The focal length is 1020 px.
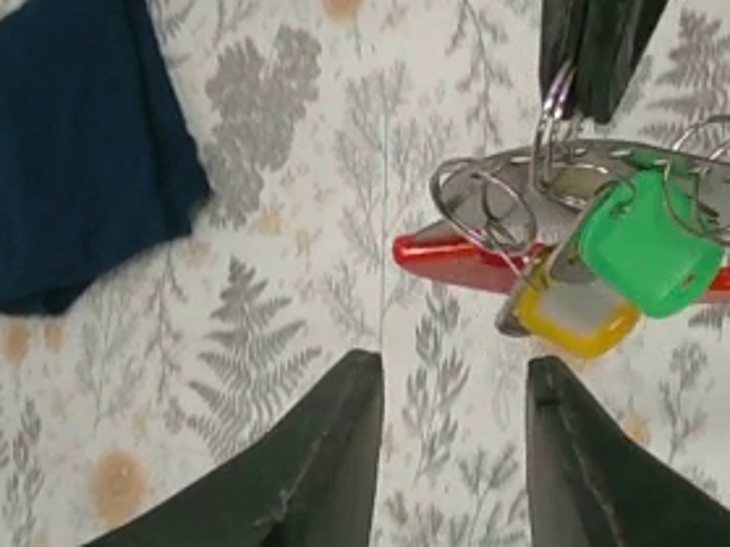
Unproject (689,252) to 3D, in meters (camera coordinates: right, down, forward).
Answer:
(0.057, -0.004, 0.176)

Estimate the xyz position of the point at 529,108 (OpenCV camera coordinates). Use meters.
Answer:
(0.087, -0.087, 0.528)

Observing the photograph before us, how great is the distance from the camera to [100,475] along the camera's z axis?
0.66m

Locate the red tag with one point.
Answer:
(438, 252)

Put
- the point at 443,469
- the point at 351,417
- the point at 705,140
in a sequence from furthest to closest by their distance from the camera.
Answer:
the point at 443,469, the point at 705,140, the point at 351,417

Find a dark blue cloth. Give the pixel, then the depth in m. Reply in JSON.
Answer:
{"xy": [79, 129], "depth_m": 0.683}

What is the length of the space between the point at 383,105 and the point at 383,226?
0.229 ft

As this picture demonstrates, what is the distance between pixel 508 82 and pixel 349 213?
11.8cm

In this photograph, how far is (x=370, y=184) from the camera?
1.894 feet

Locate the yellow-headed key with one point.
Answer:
[569,312]

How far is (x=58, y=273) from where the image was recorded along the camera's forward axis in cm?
66.9

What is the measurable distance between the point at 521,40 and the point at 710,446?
23.1cm

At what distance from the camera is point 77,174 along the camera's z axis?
0.68 metres

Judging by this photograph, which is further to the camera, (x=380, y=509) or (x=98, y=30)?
(x=98, y=30)

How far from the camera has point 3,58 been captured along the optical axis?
725 mm

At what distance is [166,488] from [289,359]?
117 millimetres

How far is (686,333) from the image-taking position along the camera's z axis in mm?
466

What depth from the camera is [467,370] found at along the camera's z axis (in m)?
0.53

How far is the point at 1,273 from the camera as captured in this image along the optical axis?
27.08 inches

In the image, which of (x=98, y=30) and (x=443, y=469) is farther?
(x=98, y=30)
